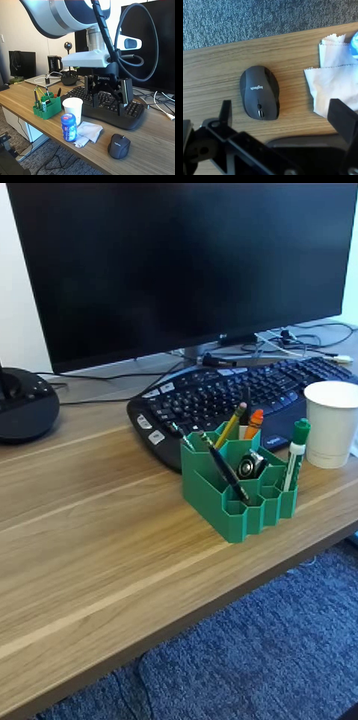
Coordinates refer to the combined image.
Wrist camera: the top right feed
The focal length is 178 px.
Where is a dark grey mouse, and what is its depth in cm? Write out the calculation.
Pixel: (259, 93)
Edge pixels: (259, 65), (260, 119)
Apparent size = √((260 − 259)² + (119 − 65)²) = 54 px
Physical size ≈ 9.3 cm
Depth = focal length × physical size ÷ apparent size = 178 × 9.3 ÷ 54 = 30.7 cm
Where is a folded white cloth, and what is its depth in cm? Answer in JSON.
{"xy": [344, 84], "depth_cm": 29.4}
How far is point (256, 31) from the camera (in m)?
1.003
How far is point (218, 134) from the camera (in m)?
0.104
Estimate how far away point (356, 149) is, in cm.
8.4
